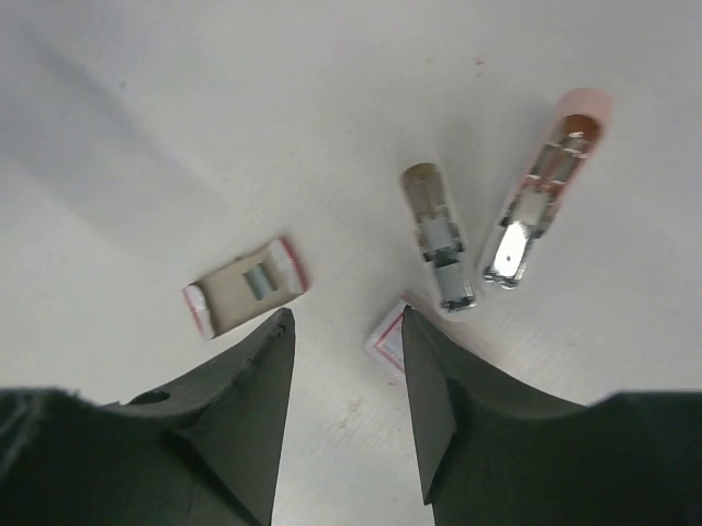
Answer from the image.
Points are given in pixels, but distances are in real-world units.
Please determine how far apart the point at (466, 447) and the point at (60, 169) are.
34 centimeters.
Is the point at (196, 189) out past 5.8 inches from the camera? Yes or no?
Yes.
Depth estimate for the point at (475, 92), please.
24 centimeters.
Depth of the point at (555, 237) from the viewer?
23 centimeters.
